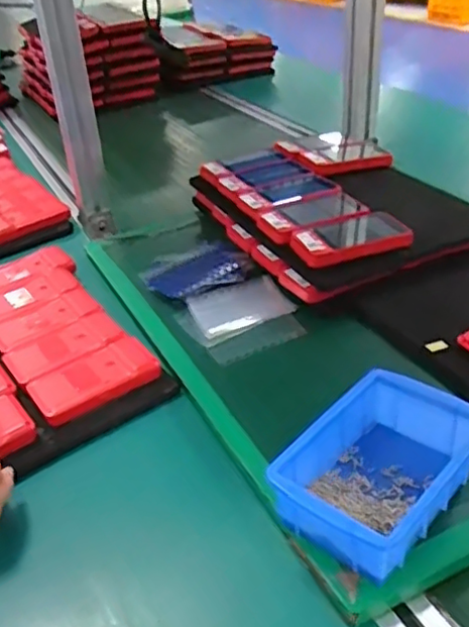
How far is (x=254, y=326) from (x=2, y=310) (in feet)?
1.00

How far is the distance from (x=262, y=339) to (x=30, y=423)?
9.55 inches

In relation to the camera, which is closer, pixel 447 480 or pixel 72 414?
pixel 447 480

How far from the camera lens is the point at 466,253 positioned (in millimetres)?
736

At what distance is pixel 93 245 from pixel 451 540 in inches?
23.70

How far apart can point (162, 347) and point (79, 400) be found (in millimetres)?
107

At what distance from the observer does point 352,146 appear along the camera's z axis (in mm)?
1056

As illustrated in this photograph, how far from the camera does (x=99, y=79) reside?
142.5 centimetres

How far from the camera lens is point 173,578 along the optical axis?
535 millimetres

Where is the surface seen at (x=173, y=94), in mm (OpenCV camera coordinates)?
(-150, -538, 1587)

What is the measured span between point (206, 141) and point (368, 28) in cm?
47.9

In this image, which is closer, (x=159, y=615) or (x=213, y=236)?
(x=159, y=615)

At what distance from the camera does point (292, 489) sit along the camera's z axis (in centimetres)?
42.7

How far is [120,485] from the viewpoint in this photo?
558 millimetres

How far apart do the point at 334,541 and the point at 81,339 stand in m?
0.36

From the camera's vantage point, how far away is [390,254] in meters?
0.72

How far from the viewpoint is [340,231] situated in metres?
0.72

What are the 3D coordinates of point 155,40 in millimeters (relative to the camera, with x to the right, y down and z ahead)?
(-172, -594, 1407)

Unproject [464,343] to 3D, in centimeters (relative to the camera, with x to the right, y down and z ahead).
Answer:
(21.2, 2.8, 60.8)

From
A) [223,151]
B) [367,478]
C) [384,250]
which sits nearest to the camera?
[367,478]

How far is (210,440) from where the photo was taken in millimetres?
579

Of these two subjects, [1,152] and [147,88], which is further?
[147,88]

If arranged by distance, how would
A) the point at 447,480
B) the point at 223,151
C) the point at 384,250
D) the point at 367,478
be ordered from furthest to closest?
the point at 223,151, the point at 384,250, the point at 367,478, the point at 447,480
